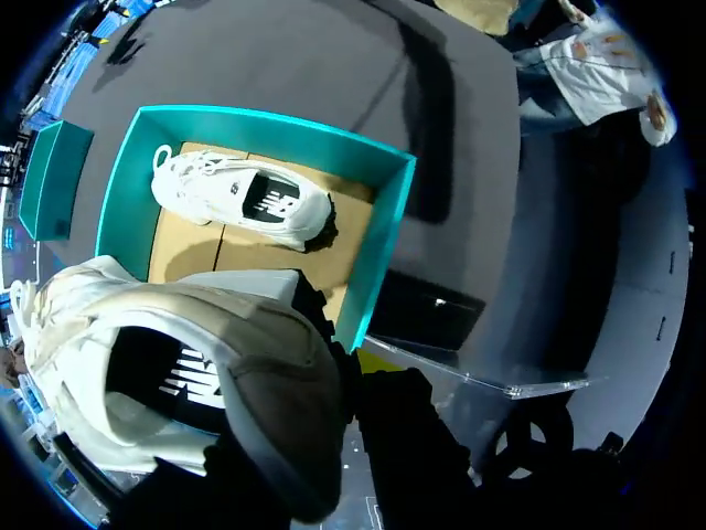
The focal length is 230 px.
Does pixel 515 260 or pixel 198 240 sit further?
pixel 515 260

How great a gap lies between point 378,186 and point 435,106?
0.711 ft

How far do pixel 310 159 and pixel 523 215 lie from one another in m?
0.430

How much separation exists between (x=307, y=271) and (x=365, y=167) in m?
0.170

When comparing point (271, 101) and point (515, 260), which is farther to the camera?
point (515, 260)

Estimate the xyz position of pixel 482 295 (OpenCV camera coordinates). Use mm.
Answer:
(256, 58, 382)

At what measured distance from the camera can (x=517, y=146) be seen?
36.0 cm

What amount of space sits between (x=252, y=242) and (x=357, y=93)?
308mm

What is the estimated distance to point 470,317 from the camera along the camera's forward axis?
1.258 ft

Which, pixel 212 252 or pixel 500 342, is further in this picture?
pixel 500 342

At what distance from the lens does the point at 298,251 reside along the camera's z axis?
1.112 feet

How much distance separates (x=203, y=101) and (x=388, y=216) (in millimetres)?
411

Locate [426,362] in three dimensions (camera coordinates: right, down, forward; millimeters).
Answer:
(146, 177, 378)

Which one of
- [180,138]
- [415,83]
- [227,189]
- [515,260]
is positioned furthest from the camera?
[515,260]

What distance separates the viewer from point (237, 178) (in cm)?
22.8

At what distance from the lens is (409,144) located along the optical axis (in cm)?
34.1

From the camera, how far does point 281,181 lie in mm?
280

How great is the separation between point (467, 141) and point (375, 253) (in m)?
0.310

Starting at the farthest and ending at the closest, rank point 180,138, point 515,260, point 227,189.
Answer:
point 515,260 > point 180,138 > point 227,189

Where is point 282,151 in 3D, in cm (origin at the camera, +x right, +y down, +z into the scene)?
(-8.5, -15.3, 28.3)

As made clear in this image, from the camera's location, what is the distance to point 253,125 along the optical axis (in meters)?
0.211

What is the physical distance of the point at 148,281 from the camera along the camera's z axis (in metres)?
0.317

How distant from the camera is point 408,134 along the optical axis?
339 mm
